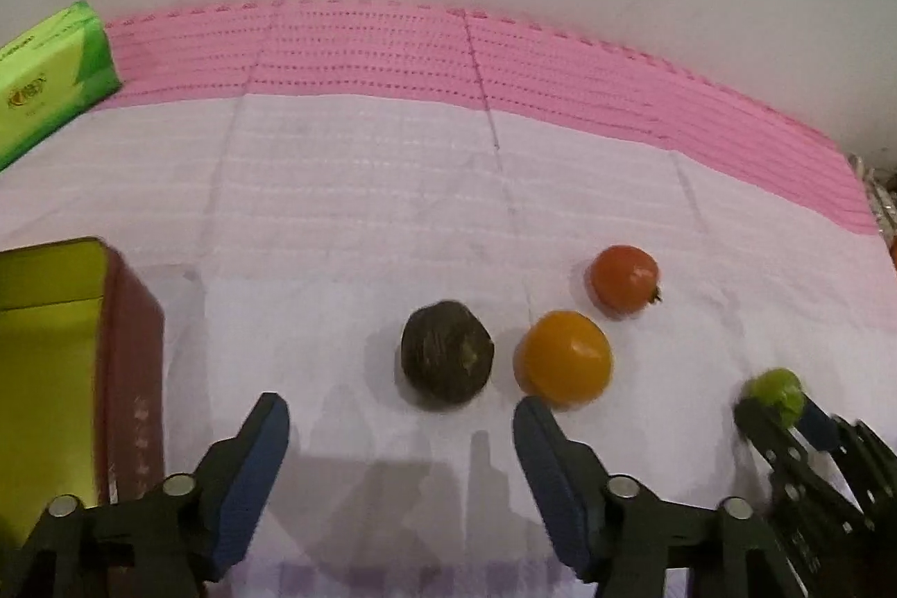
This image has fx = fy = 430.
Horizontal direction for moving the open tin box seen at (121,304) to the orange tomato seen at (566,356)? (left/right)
right
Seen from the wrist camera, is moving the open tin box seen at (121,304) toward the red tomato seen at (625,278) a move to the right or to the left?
right
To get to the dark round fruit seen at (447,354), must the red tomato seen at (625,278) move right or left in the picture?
left
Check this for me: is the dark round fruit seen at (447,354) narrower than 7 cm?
yes
